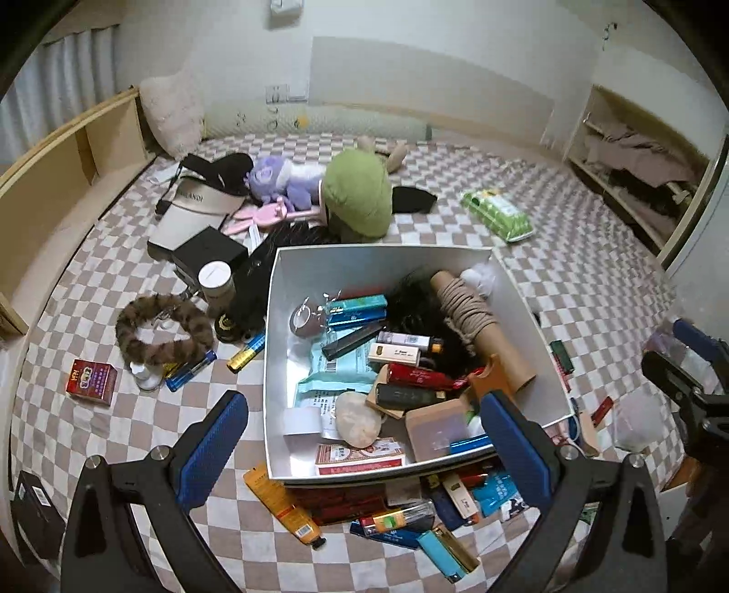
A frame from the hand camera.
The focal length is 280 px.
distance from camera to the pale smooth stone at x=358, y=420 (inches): 10.8
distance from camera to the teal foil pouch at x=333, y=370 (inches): 12.4
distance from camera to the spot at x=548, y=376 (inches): 10.6
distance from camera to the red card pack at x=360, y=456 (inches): 9.9
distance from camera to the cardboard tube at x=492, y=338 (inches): 12.5
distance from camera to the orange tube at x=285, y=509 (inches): 9.1
